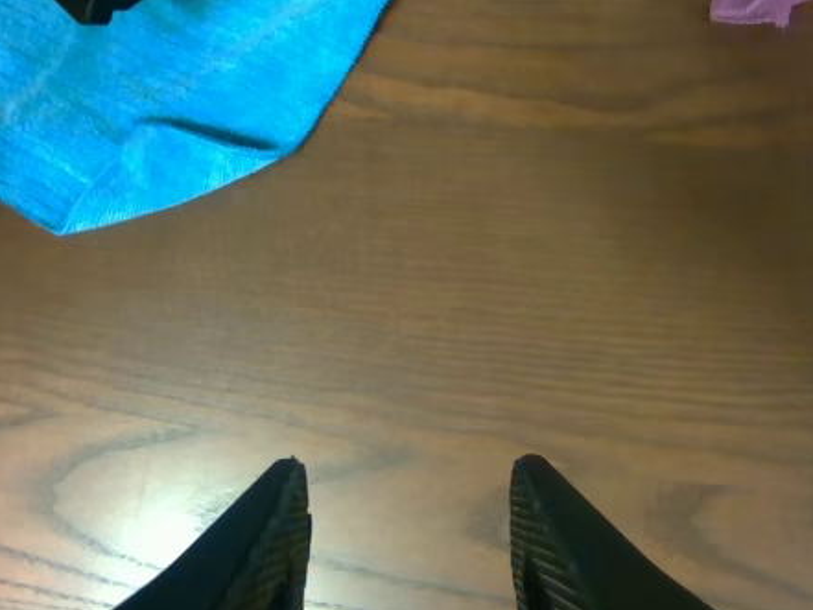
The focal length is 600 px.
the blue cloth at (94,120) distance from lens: 334 millimetres
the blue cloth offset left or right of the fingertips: left 174 millimetres
